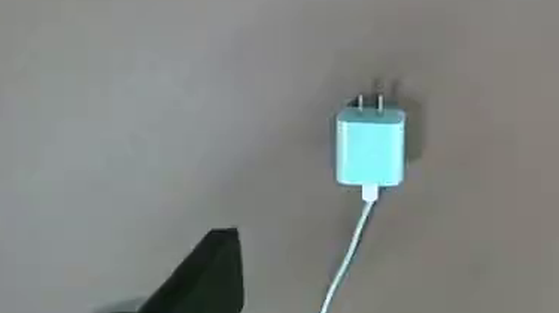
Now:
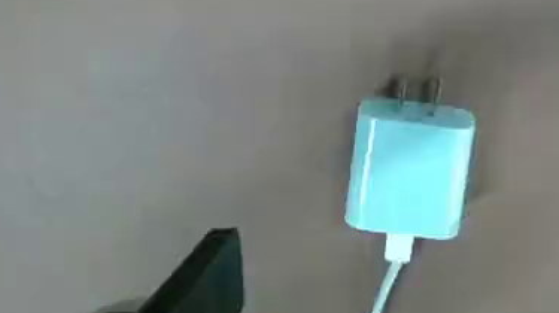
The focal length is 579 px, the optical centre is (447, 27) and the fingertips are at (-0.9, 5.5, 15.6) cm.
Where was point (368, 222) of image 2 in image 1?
[349, 179]
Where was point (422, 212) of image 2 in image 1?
[379, 172]
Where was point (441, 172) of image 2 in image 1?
[388, 150]
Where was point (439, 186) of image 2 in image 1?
[388, 159]
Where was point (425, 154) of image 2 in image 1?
[378, 141]
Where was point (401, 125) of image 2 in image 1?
[362, 125]
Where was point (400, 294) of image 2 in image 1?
[374, 220]
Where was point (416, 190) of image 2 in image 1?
[374, 161]
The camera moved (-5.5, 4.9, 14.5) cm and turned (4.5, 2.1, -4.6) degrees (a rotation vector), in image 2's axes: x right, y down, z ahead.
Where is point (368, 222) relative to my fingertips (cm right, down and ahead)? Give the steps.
In image 1: (349, 179)
Lens distortion: small
Corrected for the turn = (349, 179) rotated by (-4.5, -2.1, 4.6) degrees = (310, 220)
Shift in x = 310 − 368 = -58 px
Pixels from centre = 310 − 447 = -137 px
Depth = (focal length × move right − pixels from centre × move ahead) / shift = (579 × (-5.5) − (-137) × 14.5) / (-58) = (-3184.5 − (-1986.5)) / (-58) = -1198 / (-58) = 20.7 cm
Right of the camera = (x − centre x) × depth / focal length = (368 − 447) × 20.7 / 579 = -2.8 cm
Down from the camera = (y − centre y) × depth / focal length = (222 − 27) × 20.7 / 579 = 7.0 cm
Offset = (right, down, depth) − fingertips = (-2.8, 7.0, 20.7) − (-0.9, 5.5, 15.6) = (-1.9, 1.5, 5.1) cm
Would closing now pinch that exact spot? no
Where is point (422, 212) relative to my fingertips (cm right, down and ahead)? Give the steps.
In image 1: (379, 172)
Lens distortion: small
Corrected for the turn = (379, 172) rotated by (-4.5, -2.1, 4.6) degrees = (342, 215)
Shift in x = 342 − 422 = -80 px
Pixels from centre = 342 − 447 = -105 px
Depth = (focal length × move right − pixels from centre × move ahead) / shift = (579 × (-5.5) − (-105) × 14.5) / (-80) = (-3184.5 − (-1522.5)) / (-80) = -1662 / (-80) = 20.8 cm
Right of the camera = (x − centre x) × depth / focal length = (422 − 447) × 20.8 / 579 = -0.9 cm
Down from the camera = (y − centre y) × depth / focal length = (212 − 27) × 20.8 / 579 = 6.6 cm
Offset = (right, down, depth) − fingertips = (-0.9, 6.6, 20.8) − (-0.9, 5.5, 15.6) = (0.0, 1.1, 5.2) cm
Would closing now pinch that exact spot? no
